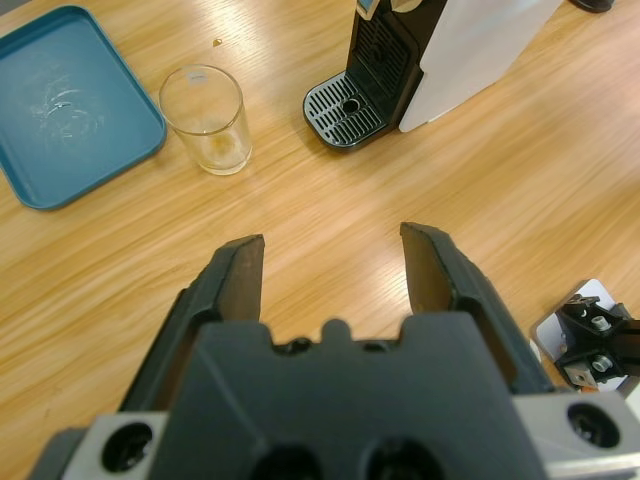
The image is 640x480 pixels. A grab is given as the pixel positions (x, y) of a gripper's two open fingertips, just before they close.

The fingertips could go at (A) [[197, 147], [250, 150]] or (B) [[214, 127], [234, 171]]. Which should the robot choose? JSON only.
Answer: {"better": "B", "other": "finger_hits_object"}

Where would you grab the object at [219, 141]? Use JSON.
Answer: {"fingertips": [[181, 156], [258, 130]]}

